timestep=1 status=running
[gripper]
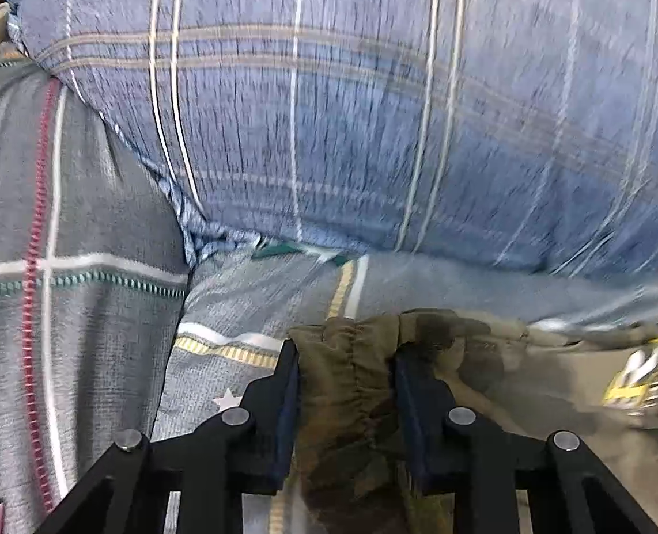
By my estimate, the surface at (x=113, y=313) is 15.0 cm from the camera.
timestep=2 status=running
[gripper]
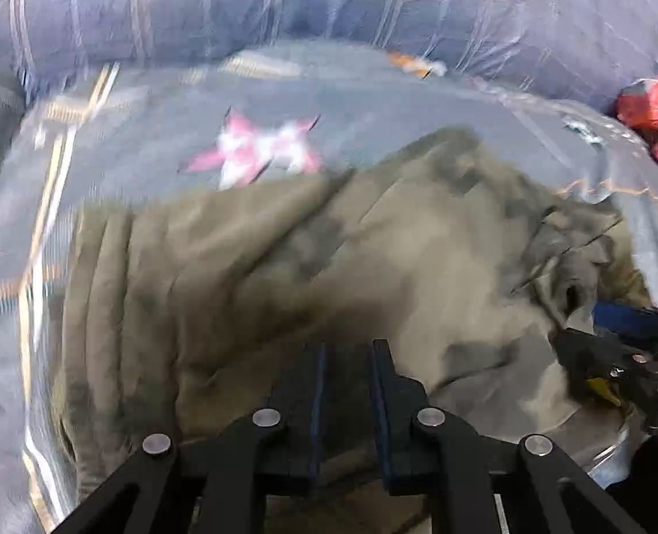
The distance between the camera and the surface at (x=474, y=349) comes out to 14.3 cm.
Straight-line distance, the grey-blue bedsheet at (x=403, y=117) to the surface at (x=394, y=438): 27.1 cm.
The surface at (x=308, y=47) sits 33.8 cm from the camera.
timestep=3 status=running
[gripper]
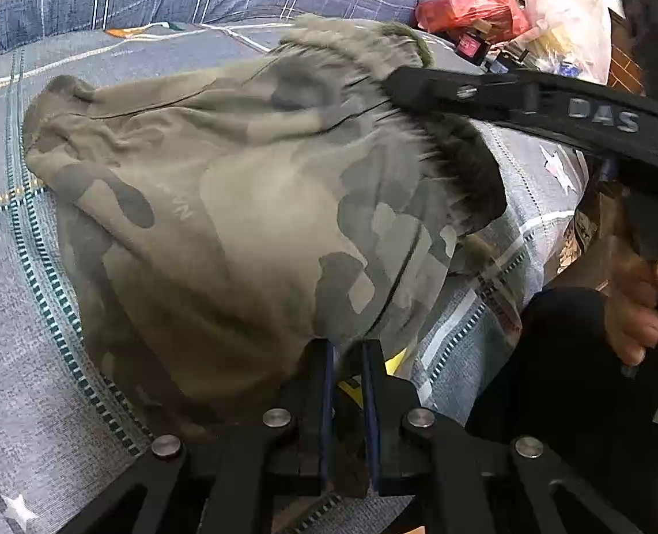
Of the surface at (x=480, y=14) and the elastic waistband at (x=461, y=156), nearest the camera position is the elastic waistband at (x=461, y=156).
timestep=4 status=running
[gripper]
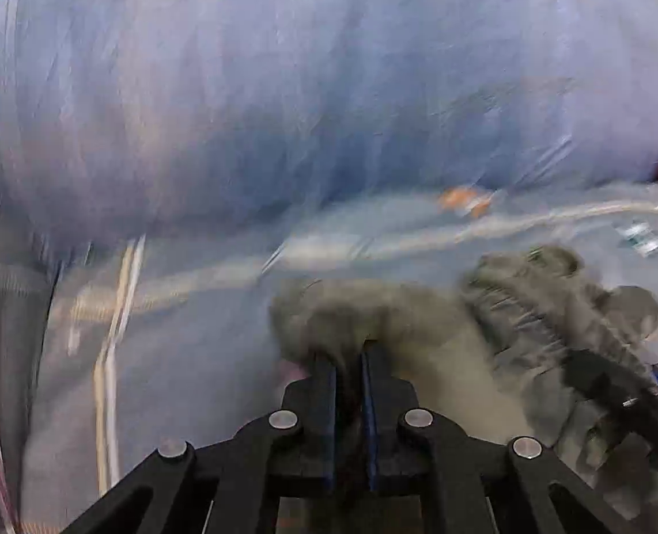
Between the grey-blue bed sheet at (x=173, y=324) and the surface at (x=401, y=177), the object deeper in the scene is the surface at (x=401, y=177).
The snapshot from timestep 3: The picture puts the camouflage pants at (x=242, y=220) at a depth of 11.3 cm.
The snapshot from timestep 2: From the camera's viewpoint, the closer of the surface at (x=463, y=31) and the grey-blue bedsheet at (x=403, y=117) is the grey-blue bedsheet at (x=403, y=117).
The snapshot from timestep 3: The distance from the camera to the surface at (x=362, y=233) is 12.4 cm.
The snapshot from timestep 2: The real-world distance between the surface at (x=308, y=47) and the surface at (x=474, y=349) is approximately 35.2 cm.
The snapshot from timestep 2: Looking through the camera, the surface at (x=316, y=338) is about 13.9 cm away.
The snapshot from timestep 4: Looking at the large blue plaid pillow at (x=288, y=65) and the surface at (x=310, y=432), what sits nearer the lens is the surface at (x=310, y=432).
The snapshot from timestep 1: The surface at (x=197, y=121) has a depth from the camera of 18.8 cm.
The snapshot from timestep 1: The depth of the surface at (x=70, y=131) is 15.5 cm.
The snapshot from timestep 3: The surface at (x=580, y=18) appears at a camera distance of 45.7 cm.
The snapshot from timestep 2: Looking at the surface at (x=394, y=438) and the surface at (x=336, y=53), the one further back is the surface at (x=336, y=53).
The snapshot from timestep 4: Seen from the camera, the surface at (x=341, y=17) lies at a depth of 26.8 cm.
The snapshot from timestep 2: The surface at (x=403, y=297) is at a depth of 15.1 cm.
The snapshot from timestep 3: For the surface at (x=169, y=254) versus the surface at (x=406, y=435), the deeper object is the surface at (x=169, y=254).
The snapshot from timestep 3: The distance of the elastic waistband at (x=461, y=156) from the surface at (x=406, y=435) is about 10.9 cm.
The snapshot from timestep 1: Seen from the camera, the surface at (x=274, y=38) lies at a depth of 15.8 cm.
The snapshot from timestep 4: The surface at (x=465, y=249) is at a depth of 32.3 cm.
